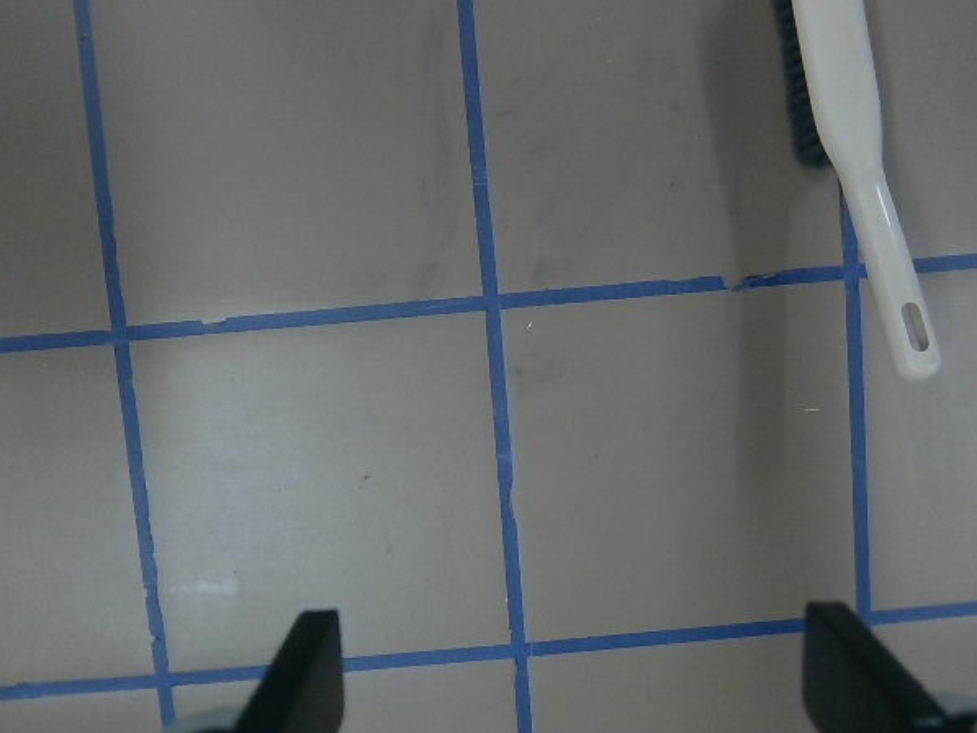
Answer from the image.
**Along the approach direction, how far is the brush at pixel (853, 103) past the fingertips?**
About 29.7 centimeters.

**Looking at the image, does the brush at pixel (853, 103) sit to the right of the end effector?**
Yes.

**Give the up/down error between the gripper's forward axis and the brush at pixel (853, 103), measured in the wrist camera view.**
Up 17.5 centimeters.

